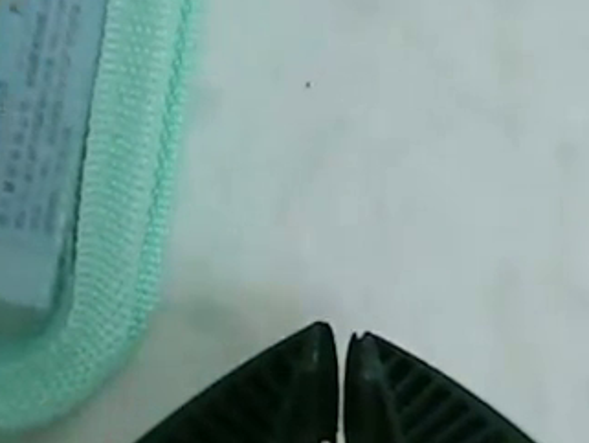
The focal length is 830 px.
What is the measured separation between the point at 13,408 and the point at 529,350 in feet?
0.32

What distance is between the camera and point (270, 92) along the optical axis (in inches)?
6.95

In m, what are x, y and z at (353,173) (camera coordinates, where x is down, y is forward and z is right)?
(-0.010, 0.172, 0.012)

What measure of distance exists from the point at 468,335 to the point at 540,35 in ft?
0.22

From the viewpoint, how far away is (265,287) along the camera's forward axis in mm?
167

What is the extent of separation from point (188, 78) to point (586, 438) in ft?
0.35

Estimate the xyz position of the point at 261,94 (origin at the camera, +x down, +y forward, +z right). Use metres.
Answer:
(-0.026, 0.177, -0.007)

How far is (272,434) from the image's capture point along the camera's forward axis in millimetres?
111

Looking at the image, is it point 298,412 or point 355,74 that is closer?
point 298,412

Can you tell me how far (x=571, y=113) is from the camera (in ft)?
0.56

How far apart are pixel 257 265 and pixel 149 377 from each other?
0.03 metres

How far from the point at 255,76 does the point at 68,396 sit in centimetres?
7.3

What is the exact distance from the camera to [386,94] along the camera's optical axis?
0.574ft

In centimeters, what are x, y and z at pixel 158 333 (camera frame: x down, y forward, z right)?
(2.2, 16.8, -2.7)

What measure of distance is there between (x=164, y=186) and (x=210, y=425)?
0.07m

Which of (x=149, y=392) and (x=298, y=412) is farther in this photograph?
(x=149, y=392)

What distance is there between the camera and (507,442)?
0.347 feet

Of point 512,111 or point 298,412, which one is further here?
point 512,111

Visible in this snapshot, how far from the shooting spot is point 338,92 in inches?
6.92

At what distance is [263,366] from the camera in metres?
0.12

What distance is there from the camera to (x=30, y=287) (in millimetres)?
153
